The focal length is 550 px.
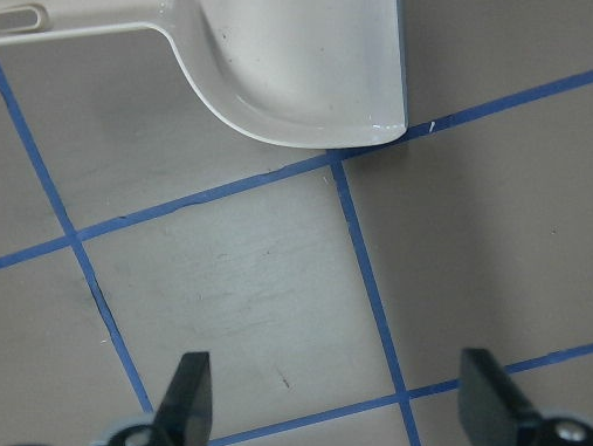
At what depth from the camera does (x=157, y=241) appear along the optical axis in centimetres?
47.7

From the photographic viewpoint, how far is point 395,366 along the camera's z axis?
1.649ft

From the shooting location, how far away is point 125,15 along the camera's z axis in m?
0.367

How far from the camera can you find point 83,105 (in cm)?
44.7

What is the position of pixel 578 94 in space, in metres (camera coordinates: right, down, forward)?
(0.222, -0.101, 0.431)

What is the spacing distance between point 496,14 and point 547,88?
71 mm

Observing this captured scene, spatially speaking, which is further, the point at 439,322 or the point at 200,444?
the point at 439,322

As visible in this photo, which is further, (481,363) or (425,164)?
(425,164)

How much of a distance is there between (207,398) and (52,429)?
0.474 metres

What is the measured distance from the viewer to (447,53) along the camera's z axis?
0.426 meters

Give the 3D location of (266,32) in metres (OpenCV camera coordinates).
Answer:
(-0.023, -0.147, 0.424)

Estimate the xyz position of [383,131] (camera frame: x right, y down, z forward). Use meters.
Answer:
(0.068, -0.072, 0.434)

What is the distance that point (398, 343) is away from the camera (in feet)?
1.628

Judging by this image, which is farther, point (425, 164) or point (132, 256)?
point (132, 256)

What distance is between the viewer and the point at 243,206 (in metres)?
0.466

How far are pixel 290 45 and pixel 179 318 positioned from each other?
0.843ft

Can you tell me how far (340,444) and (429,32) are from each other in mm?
382

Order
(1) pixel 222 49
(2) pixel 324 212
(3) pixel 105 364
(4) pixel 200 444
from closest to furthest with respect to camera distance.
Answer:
(4) pixel 200 444 → (1) pixel 222 49 → (2) pixel 324 212 → (3) pixel 105 364

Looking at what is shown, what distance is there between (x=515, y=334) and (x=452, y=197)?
0.467 feet

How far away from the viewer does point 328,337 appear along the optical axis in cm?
49.7

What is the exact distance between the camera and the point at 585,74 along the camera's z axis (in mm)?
427

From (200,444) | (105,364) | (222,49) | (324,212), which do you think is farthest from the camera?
(105,364)

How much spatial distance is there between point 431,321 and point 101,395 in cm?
31.9
